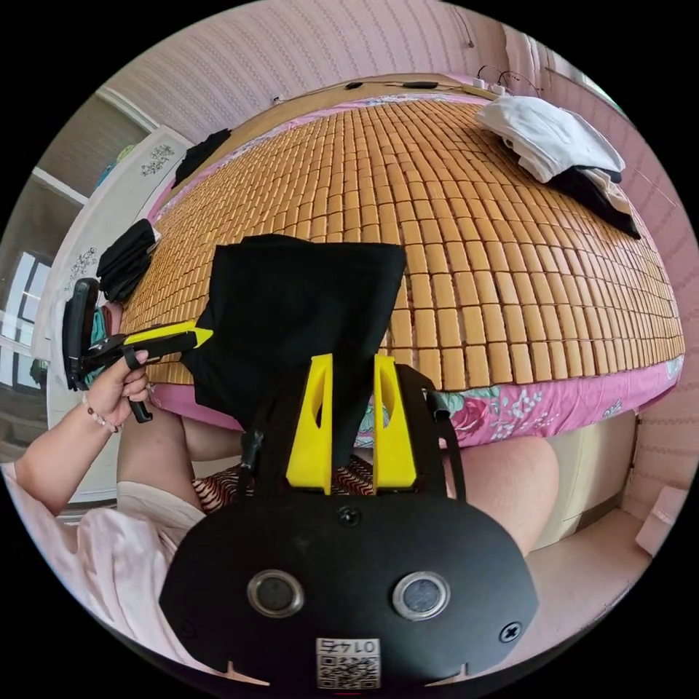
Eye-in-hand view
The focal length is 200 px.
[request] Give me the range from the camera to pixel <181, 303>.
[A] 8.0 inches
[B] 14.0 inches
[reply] [B] 14.0 inches
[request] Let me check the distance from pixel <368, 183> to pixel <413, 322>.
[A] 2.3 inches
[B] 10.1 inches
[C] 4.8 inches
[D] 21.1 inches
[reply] [B] 10.1 inches
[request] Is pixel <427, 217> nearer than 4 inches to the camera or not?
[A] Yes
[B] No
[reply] [B] No
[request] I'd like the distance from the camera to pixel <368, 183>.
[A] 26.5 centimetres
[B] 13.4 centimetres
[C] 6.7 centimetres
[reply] [A] 26.5 centimetres
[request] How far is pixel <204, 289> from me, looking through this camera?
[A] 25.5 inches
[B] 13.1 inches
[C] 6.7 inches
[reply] [B] 13.1 inches
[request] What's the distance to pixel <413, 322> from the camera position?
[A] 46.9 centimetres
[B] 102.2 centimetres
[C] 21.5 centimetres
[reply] [C] 21.5 centimetres
